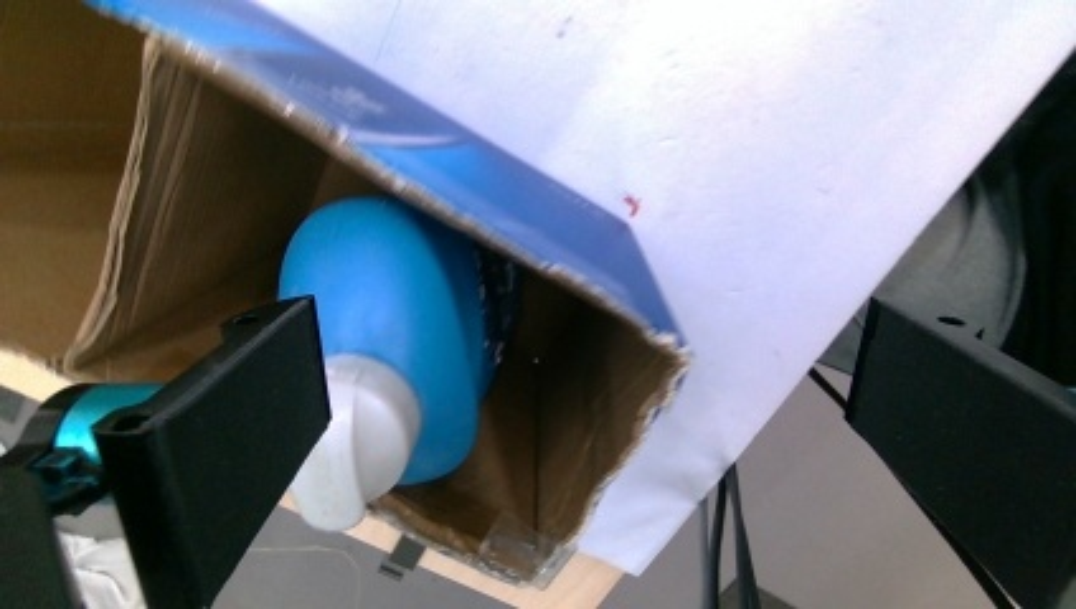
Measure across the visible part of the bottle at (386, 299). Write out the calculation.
Real size ≈ 7.5 cm
Endpoints: (381, 198), (396, 484)
Apparent size = √((396 − 381)² + (484 − 198)²) = 286 px
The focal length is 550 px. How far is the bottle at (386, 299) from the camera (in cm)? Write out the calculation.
Depth = focal length × real size / apparent size = 550 × 7.5 / 286 = 14.4 cm
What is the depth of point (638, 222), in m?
0.30
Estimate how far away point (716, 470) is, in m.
0.36
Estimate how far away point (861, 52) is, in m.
0.27
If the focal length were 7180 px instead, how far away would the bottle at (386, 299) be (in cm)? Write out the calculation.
Depth = focal length × real size / apparent size = 7180 × 7.5 / 286 = 188.3 cm
